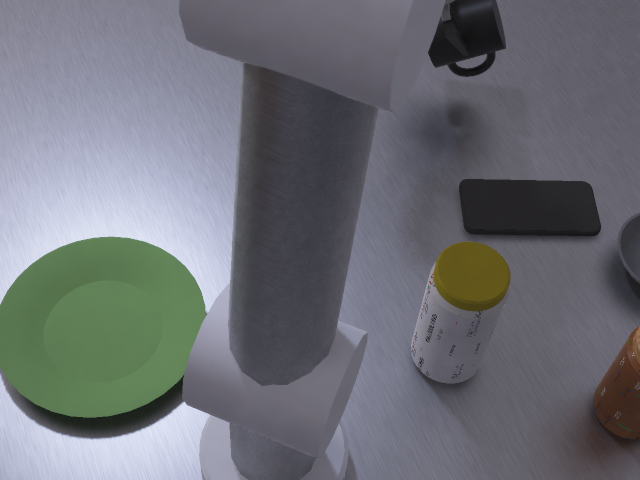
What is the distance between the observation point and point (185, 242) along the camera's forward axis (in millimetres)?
1011

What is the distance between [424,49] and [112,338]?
540 millimetres

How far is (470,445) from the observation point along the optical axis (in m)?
0.895

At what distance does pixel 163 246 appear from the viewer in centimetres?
100.6

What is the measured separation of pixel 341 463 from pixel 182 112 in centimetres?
47.6

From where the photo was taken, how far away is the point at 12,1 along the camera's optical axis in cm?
121.0

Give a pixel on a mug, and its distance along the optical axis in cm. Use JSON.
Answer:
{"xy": [474, 33], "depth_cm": 105.1}

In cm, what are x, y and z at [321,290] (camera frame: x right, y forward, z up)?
(0.1, 60.7, -3.2)

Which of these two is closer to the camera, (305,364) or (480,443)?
(305,364)

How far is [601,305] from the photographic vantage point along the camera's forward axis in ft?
3.257

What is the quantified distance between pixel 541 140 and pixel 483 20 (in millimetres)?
166

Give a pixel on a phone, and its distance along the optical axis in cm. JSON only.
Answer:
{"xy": [529, 207], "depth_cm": 105.2}

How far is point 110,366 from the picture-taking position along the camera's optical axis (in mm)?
918

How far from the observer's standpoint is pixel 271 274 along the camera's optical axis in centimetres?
59.0

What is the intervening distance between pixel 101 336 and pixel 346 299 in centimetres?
24.6

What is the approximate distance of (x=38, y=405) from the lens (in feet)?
2.867

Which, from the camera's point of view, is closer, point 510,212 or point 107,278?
point 107,278

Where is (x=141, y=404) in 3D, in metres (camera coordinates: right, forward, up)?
(-0.164, 0.880, -0.151)

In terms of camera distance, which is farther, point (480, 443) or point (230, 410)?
point (480, 443)
